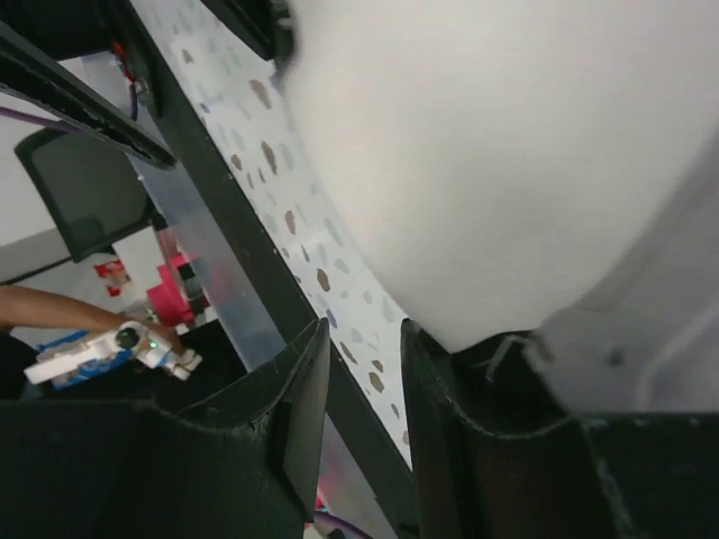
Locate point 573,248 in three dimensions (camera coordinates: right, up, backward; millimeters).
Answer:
(33, 4, -70)

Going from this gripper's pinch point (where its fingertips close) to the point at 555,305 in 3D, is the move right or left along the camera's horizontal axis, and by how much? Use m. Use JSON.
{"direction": "right", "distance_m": 0.034}

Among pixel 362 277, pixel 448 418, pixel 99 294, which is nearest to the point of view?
pixel 448 418

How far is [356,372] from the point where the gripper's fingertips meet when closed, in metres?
0.15

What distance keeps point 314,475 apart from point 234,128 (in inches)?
9.18

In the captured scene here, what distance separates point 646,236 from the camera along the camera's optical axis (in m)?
0.06

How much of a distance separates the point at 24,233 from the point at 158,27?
7.247 feet

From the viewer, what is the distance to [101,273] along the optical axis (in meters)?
2.32

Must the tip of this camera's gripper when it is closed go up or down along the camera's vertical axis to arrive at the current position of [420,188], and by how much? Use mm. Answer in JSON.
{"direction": "up", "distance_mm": 36}

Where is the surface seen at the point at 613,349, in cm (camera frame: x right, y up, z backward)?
(3.9, -1.2, -7.0)

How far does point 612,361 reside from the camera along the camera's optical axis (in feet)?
0.23

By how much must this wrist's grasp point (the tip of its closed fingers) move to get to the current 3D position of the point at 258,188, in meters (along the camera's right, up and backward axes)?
(-0.071, 0.076, -0.142)

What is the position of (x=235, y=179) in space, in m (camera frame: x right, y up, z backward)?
(-0.099, 0.073, -0.329)

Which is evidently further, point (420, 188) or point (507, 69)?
point (420, 188)

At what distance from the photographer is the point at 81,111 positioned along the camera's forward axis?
111 mm

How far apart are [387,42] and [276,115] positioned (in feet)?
0.48

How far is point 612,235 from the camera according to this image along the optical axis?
0.06 m

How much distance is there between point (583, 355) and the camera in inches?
2.89

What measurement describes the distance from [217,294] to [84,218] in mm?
1003

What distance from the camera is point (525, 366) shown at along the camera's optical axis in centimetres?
8.1

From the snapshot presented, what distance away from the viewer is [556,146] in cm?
6.5

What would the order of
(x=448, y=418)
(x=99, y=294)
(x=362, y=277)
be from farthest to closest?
(x=99, y=294) > (x=362, y=277) > (x=448, y=418)

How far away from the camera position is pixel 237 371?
886 mm

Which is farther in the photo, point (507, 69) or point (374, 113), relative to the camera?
point (374, 113)

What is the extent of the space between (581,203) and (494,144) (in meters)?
0.02

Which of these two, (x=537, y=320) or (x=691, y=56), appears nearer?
(x=691, y=56)

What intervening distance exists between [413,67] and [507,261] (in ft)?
0.13
